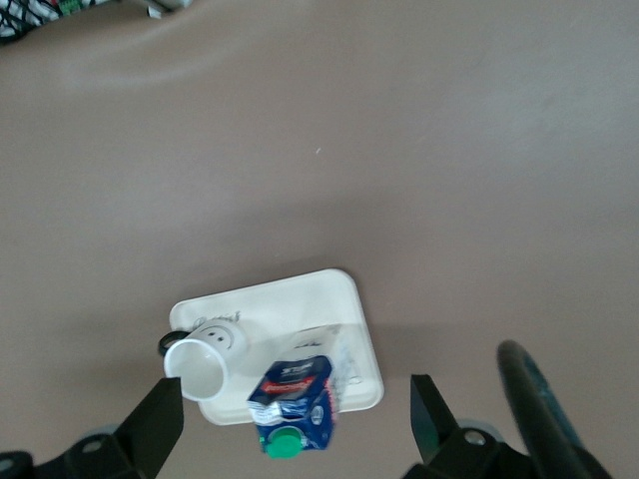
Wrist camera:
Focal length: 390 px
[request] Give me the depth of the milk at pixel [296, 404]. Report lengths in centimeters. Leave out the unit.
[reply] 37.4
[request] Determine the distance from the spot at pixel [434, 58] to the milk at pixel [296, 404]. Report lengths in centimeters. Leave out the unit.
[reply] 42.4
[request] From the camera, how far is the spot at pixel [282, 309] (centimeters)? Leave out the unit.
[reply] 57.9
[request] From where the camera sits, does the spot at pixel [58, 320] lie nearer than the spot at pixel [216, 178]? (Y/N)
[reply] N
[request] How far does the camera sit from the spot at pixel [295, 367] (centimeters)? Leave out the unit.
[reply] 44.3
